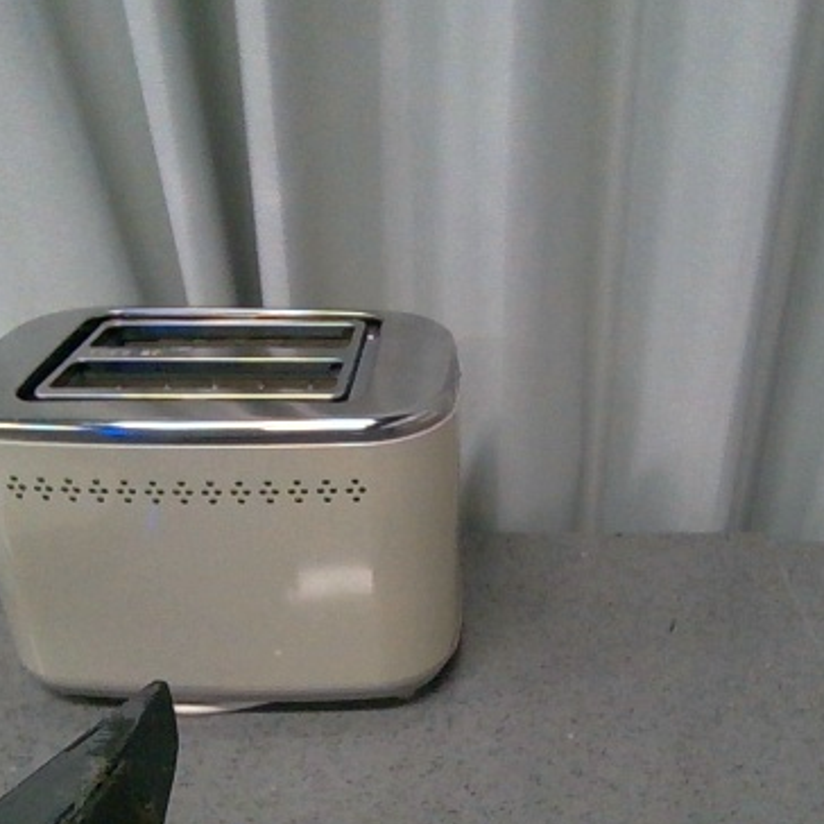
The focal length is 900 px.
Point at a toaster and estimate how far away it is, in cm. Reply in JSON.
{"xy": [216, 505], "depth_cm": 42.3}
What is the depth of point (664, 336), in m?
0.615
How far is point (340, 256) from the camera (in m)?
0.596
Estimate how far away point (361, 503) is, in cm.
42.5
